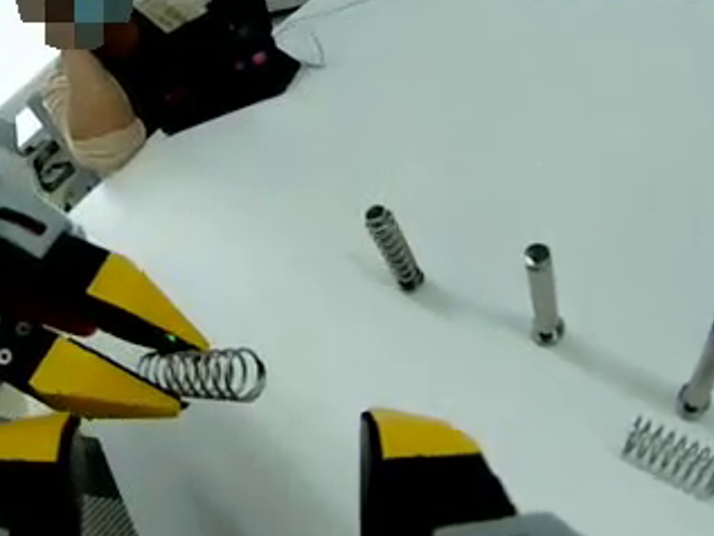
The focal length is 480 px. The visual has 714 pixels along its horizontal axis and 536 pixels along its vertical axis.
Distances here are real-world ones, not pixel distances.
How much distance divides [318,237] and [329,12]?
1.693 ft

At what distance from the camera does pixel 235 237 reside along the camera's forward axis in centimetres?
38.4

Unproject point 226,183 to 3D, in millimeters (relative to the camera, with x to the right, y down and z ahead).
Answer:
(-130, -85, 457)

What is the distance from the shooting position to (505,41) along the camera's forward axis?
395mm

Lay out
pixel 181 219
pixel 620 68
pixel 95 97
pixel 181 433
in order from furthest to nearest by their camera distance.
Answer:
pixel 95 97
pixel 181 219
pixel 620 68
pixel 181 433

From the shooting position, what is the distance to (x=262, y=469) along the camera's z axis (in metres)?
0.232

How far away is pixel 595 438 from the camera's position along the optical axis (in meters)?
0.175

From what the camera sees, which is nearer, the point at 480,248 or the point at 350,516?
the point at 350,516

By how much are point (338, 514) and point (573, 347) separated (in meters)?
0.129

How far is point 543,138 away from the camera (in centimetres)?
29.8

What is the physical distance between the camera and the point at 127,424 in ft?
0.947

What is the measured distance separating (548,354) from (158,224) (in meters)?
0.402

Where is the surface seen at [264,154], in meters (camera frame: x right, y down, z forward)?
(-0.091, -0.114, 0.460)

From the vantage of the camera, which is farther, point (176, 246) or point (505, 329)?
point (176, 246)

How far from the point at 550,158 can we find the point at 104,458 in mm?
363

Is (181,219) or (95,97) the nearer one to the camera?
(181,219)

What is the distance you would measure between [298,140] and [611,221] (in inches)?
12.14

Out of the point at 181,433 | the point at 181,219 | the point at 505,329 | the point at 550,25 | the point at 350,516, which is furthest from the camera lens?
the point at 181,219

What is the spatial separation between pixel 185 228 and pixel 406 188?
22.6cm

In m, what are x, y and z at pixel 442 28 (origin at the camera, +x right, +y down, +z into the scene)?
(0.107, -0.253, 0.469)

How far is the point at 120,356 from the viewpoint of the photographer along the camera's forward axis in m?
0.341

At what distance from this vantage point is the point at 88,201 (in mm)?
619

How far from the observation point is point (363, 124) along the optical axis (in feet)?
1.357
